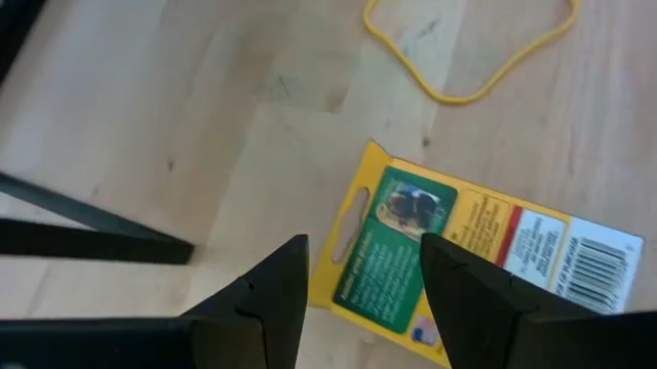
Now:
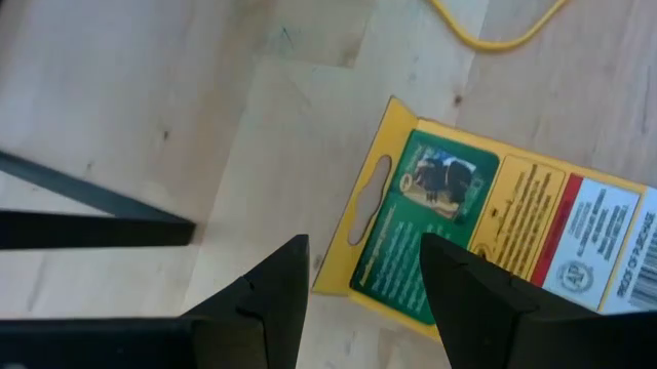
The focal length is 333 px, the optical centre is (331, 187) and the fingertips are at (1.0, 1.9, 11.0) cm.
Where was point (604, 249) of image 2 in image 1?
[541, 267]
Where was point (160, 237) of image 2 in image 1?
[161, 254]
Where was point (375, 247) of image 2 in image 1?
[354, 266]
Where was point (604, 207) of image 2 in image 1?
[540, 233]
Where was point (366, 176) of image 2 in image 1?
[348, 204]
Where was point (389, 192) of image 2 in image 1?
[368, 218]
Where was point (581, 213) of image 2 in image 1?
[523, 238]
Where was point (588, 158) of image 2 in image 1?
[529, 194]
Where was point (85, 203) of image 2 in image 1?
[87, 225]
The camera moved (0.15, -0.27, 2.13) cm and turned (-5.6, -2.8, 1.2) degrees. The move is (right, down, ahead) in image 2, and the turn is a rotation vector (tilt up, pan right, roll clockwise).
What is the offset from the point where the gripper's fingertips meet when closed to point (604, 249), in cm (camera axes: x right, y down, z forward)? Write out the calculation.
Same point in image 1: (541, 267)
Lens distortion: small
Corrected for the turn = (541, 267) rotated by (5.6, 2.8, -1.2) degrees = (562, 231)
Disparity in x = 562 - 604 = -42 px
Pixels from centre = 562 - 331 = 231 px
Depth = (focal length * move right - pixels from centre * move ahead) / disparity = (333 * 0.15 - 231 * 2.13) / (-42) = (49.95 - 492.03) / (-42) = -442.08 / (-42) = 10.5 cm
Right of the camera = (x - centre x) * depth / focal length = (604 - 331) * 10.5 / 333 = 8.6 cm
Down from the camera = (y - centre y) * depth / focal length = (249 - 187) * 10.5 / 333 = 2.0 cm
From the fingertips = (right, down, depth) - fingertips = (8.6, 2.0, 10.5) - (1.0, 1.9, 11.0) = (7.6, 0.1, -0.5) cm
Would closing now pinch that exact spot? no
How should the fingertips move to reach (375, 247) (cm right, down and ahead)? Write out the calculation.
Same point in image 1: (354, 266)
Lens distortion: small
Corrected for the turn = (354, 266) rotated by (5.6, 2.8, -1.2) degrees = (371, 232)
Disparity in y = 232 - 247 = -15 px
Pixels from centre = 232 - 187 = 45 px
Depth = (focal length * move down - pixels from centre * move ahead) / disparity = (333 * (-0.27) - 45 * 2.13) / (-15) = (-89.91 - 95.85) / (-15) = -185.76 / (-15) = 12.4 cm
Right of the camera = (x - centre x) * depth / focal length = (375 - 331) * 12.4 / 333 = 1.6 cm
Down from the camera = (y - centre y) * depth / focal length = (247 - 187) * 12.4 / 333 = 2.2 cm
From the fingertips = (right, down, depth) - fingertips = (1.6, 2.2, 12.4) - (1.0, 1.9, 11.0) = (0.6, 0.3, 1.4) cm
Would closing now pinch that exact spot? maybe
